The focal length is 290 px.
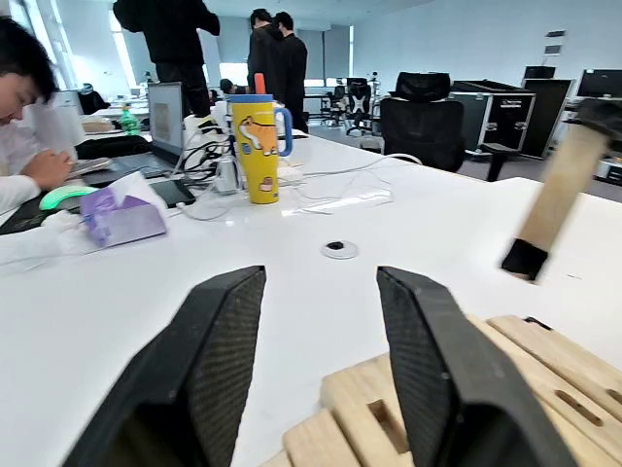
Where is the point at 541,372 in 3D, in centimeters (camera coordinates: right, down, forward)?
(17.1, 9.0, 22.4)

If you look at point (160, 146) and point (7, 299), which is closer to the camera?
point (7, 299)

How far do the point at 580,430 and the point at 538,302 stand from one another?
177 mm

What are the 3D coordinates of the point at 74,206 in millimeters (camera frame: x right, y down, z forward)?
(-483, -95, 586)

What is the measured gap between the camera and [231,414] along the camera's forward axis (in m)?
0.073

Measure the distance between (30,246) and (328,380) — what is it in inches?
18.95

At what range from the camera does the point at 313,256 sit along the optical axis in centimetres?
42.9

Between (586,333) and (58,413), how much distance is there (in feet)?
1.536

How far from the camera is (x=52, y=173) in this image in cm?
70.7

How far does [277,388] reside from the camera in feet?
0.782

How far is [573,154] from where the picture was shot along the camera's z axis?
193 millimetres

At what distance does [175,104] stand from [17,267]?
0.628 meters

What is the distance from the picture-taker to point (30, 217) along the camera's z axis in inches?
22.14

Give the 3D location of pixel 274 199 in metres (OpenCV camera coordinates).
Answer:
(-0.094, -0.120, 0.646)

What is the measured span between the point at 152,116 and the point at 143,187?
2.186ft

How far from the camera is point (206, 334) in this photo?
0.203 ft

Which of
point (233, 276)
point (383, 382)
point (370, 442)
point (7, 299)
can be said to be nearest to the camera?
point (233, 276)

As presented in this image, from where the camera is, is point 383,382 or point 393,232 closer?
point 383,382

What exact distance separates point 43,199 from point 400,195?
0.750 metres

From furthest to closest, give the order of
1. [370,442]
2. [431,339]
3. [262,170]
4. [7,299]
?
[262,170] → [7,299] → [370,442] → [431,339]

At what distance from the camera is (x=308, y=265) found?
0.407m

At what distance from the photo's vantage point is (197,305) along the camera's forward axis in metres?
0.069

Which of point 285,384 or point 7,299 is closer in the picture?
point 285,384
